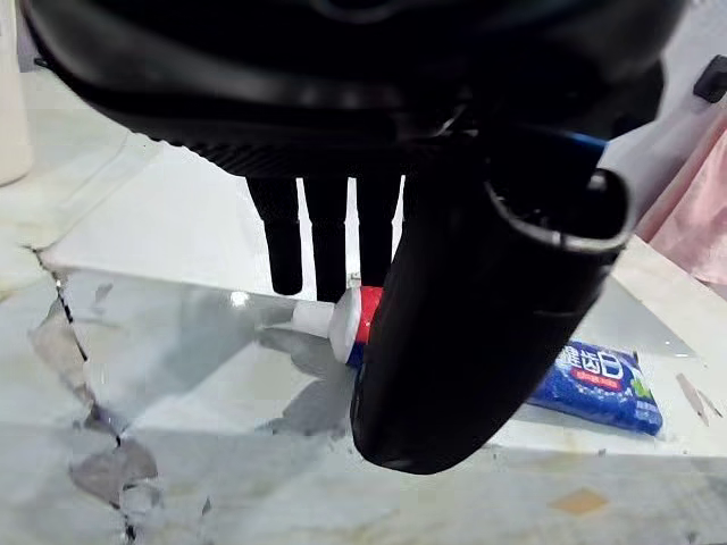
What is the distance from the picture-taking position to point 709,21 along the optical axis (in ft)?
1.695

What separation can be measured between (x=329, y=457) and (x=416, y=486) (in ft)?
0.183

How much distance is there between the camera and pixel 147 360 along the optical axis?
146 millimetres

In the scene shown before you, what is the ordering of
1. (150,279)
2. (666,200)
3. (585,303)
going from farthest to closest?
1. (666,200)
2. (150,279)
3. (585,303)

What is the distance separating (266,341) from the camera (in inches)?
6.71

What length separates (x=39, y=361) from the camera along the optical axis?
0.133m

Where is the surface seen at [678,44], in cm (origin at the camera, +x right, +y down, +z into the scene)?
(47.3, -38.1, 53.3)

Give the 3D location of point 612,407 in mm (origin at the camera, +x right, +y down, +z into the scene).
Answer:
(120, 62, 176)

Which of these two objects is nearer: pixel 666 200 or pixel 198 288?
pixel 198 288

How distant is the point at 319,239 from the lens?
5.92 inches

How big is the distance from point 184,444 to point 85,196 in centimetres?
20.1

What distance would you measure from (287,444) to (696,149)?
0.799 m

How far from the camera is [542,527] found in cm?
23.4

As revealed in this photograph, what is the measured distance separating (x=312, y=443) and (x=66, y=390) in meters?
0.094

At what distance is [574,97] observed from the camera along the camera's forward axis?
0.045 meters

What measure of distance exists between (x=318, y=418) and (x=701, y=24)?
79.5 cm

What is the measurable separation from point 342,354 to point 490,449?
84 millimetres

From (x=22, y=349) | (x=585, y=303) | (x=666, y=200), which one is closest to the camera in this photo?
(x=585, y=303)

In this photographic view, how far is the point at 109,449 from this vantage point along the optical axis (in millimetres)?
123

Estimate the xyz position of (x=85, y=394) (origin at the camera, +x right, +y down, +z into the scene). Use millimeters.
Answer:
(-110, 41, 128)

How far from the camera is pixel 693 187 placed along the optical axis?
622 mm

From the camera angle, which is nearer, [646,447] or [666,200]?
[646,447]

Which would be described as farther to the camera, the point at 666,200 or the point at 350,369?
the point at 666,200
